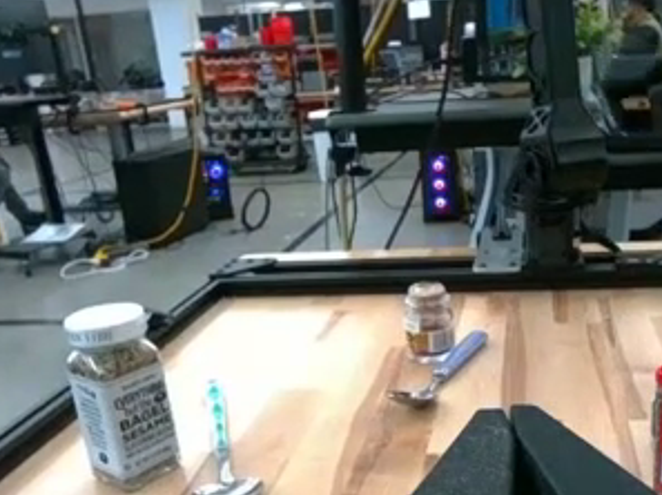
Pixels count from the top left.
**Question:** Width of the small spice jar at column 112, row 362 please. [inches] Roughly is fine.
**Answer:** about 2 inches

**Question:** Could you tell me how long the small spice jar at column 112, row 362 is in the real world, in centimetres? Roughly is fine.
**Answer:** about 11 centimetres

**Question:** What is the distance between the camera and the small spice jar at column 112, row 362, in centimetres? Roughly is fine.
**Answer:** about 42 centimetres

